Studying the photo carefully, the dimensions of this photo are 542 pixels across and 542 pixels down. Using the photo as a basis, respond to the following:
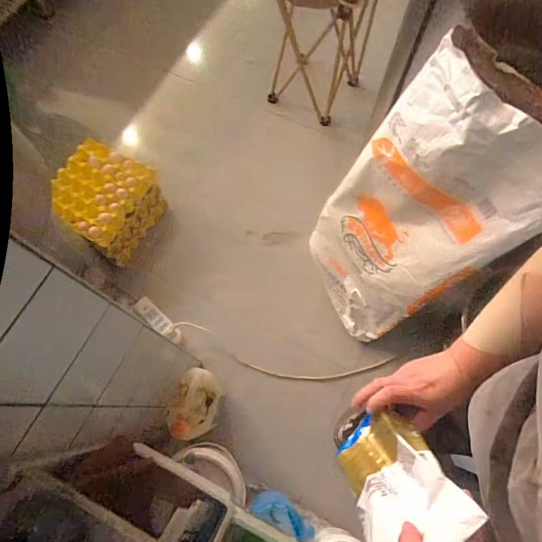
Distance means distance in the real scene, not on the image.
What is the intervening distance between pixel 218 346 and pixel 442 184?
2.754 ft

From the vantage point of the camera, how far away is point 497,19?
2.244 feet

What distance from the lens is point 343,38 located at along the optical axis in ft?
4.670

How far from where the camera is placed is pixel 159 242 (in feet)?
4.672

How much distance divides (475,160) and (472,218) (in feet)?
0.449

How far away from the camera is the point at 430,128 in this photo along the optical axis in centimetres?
80.6

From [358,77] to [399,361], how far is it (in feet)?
3.927

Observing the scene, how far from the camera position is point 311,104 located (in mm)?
1747

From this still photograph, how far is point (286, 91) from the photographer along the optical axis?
166.0 centimetres

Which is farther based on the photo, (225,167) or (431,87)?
(225,167)

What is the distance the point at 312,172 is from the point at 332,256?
2.699 feet

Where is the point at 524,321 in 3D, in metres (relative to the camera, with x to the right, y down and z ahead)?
(0.270, 0.054, 0.416)

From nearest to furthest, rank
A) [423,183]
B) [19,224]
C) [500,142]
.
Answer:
[500,142] < [423,183] < [19,224]

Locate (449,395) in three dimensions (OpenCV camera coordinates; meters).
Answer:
(0.227, 0.158, 0.496)

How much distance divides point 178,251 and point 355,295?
65.7cm

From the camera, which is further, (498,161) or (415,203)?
(415,203)

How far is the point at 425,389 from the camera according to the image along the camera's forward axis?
493 millimetres

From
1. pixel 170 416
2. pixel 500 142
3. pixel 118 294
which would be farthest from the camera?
pixel 118 294

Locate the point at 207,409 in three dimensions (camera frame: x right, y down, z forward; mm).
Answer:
(-173, 373, 1054)

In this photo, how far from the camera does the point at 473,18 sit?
0.679m

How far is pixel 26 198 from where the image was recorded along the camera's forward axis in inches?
46.21

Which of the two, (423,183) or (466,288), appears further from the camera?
(466,288)

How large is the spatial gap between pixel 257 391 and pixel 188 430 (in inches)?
12.57
